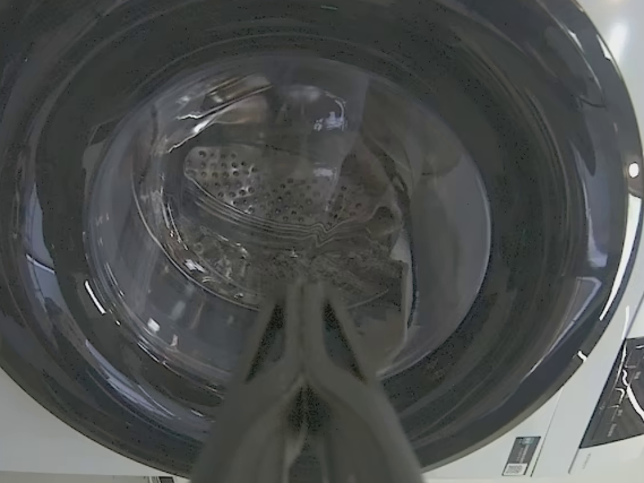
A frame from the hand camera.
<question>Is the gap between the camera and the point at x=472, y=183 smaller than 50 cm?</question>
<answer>yes</answer>
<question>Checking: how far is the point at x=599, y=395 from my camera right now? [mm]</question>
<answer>In camera coordinates, the point at x=599, y=395 has a depth of 512 mm.</answer>
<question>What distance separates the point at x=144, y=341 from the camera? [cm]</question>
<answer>The point at x=144, y=341 lies at roughly 43.7 cm from the camera.</answer>
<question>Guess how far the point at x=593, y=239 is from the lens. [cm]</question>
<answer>The estimated depth of the point at x=593, y=239 from the camera is 37.2 cm.</answer>
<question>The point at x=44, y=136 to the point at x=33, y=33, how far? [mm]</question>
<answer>In the real scene, the point at x=44, y=136 and the point at x=33, y=33 are separated by 65 mm, point to point.</answer>
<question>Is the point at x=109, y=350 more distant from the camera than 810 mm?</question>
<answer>no</answer>
